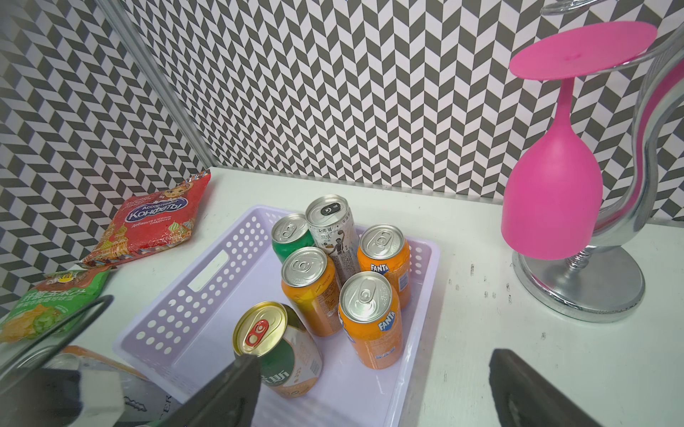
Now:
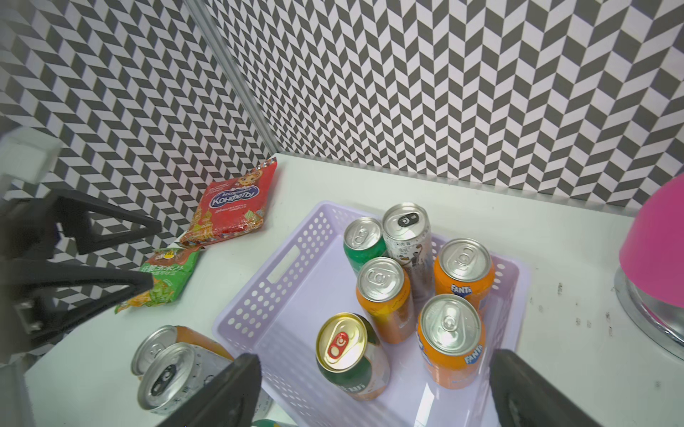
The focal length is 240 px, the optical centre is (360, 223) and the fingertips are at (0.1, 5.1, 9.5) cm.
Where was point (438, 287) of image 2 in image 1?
[360, 270]
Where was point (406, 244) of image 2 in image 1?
[328, 230]
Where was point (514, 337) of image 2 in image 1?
[426, 307]
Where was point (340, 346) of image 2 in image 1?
[258, 333]
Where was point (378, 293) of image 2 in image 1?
[301, 279]
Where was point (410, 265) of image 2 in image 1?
[335, 253]
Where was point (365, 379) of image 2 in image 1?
[288, 365]
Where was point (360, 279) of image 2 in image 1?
[285, 269]
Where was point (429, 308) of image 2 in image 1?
[348, 286]
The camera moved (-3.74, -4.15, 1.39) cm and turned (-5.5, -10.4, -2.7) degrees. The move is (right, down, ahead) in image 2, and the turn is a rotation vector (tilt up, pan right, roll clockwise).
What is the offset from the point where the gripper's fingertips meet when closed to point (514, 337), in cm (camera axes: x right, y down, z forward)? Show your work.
In image 1: (426, 307)
Lens distortion: small
Without the rotation = (426, 307) rotated by (5.5, 10.4, 2.7) degrees = (469, 291)
Disparity in y = 291 − 337 = -46 px
Pixels from centre = 291 − 223 = 68 px
Depth = (focal length × move down − pixels from centre × move ahead) / disparity = (240 × (-4.15) − 68 × 1.39) / (-46) = (-996 − 94.52) / (-46) = -1090.52 / (-46) = 23.7 cm
Right of the camera ≈ 15.2 cm
Down from the camera ≈ 10.5 cm
Offset = (right, down, depth) − fingertips = (15.2, 10.5, 23.7) − (0.1, 5.1, 9.5) = (15.1, 5.4, 14.2) cm
If I closed now, would that point be between the fingertips? no
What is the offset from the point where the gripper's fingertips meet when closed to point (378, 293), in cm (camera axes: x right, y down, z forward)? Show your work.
In image 1: (301, 279)
Lens distortion: small
Without the rotation = (301, 279) rotated by (5.5, 10.4, 2.7) degrees = (344, 252)
Disparity in y = 252 − 293 = -41 px
Pixels from centre = 252 − 223 = 29 px
Depth = (focal length × move down − pixels from centre × move ahead) / disparity = (240 × (-4.15) − 29 × 1.39) / (-41) = (-996 − 40.31) / (-41) = -1036.31 / (-41) = 25.3 cm
Right of the camera ≈ 1.9 cm
Down from the camera ≈ 7.0 cm
Offset = (right, down, depth) − fingertips = (1.9, 7.0, 25.3) − (0.1, 5.1, 9.5) = (1.8, 1.9, 15.8) cm
If I closed now, would that point be between the fingertips? no
